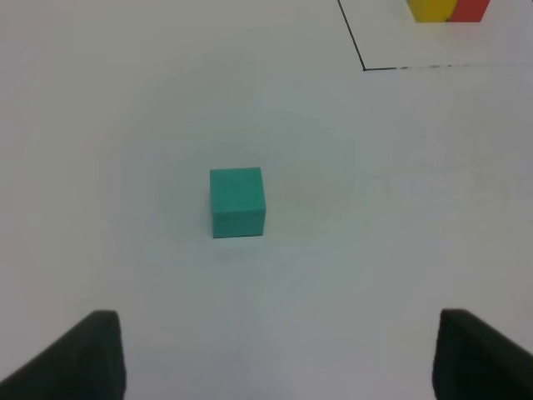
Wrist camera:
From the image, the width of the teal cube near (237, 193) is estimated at 3.9 cm.
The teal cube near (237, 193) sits 37.0 cm from the camera.
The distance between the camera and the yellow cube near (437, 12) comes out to 55.4 cm.
